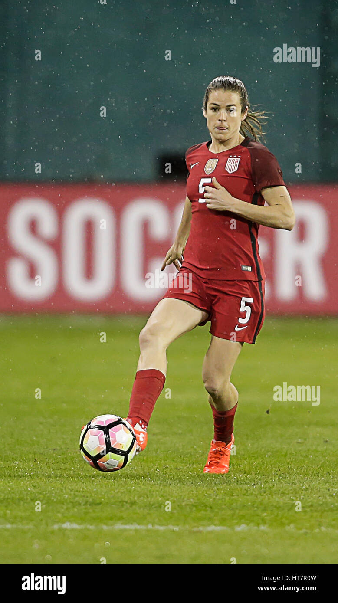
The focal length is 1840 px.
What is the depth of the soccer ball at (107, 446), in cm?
829.7
